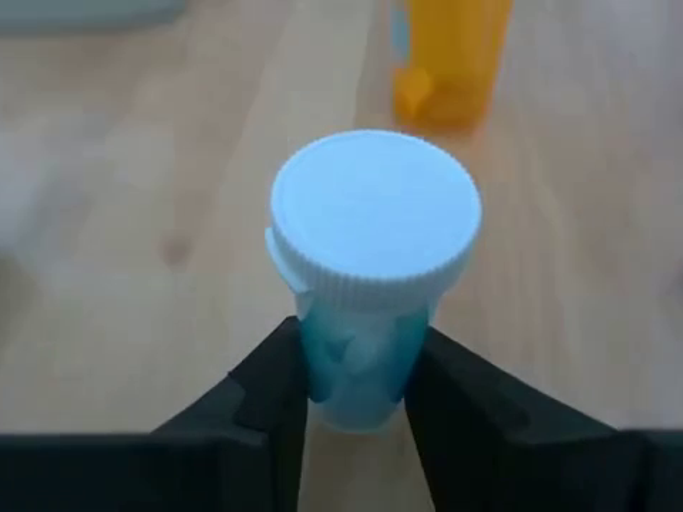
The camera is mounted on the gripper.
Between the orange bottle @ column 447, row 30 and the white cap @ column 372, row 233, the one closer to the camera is the white cap.
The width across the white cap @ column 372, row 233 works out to 2.5 centimetres.
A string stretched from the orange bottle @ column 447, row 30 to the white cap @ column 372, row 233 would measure 11.9 centimetres.
